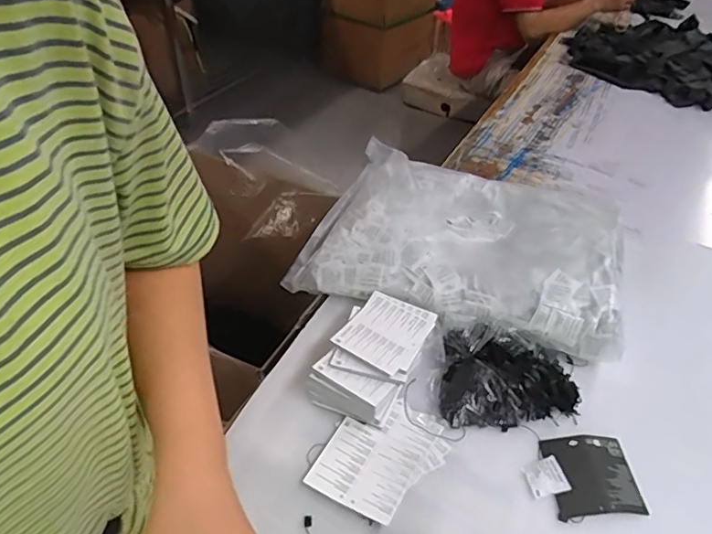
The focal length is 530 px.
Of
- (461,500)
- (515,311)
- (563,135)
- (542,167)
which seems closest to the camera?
(461,500)

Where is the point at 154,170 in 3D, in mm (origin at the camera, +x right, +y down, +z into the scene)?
(-120, -58, 328)

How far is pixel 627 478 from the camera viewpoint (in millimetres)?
570

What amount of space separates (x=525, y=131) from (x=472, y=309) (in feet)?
2.279

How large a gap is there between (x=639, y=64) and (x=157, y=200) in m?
1.638

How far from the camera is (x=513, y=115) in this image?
1324mm

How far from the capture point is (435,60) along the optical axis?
244.0 cm

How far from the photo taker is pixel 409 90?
2197 millimetres

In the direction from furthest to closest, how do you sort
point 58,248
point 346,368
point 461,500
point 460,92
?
point 460,92 → point 346,368 → point 461,500 → point 58,248

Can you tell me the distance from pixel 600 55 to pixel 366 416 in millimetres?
1476

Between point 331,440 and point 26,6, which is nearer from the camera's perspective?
point 26,6

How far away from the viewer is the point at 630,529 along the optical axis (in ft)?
1.732

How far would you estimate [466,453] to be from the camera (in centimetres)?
59.3

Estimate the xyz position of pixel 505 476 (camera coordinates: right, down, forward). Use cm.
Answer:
(16.7, 23.2, 57.4)

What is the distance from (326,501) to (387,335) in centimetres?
19.8

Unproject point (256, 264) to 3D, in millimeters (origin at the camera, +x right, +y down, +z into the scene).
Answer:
(-237, -6, 1303)

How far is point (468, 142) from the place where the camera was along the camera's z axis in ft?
3.839

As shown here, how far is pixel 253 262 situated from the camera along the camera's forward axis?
1306mm

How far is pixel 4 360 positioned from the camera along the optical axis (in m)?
0.220

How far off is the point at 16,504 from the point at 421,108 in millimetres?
2124

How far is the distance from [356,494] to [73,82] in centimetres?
45.7

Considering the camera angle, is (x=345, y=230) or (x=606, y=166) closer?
(x=345, y=230)
